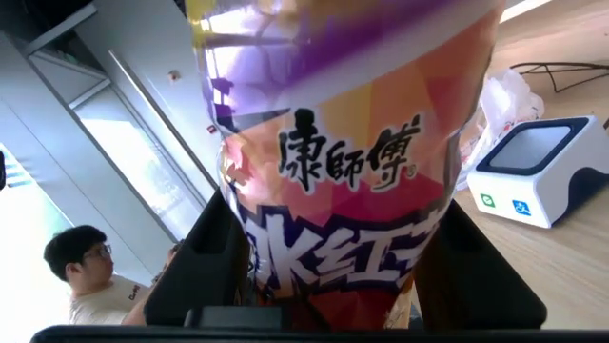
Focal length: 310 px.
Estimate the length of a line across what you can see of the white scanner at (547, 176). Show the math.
Real span ≈ 12.2 cm
Endpoints: (511, 130), (573, 209)
Span in the image = sqrt((573 - 511)^2 + (209 - 130)^2) = 100 px
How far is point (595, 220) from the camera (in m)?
0.301
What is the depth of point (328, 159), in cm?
6.0
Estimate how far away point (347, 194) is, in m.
0.064
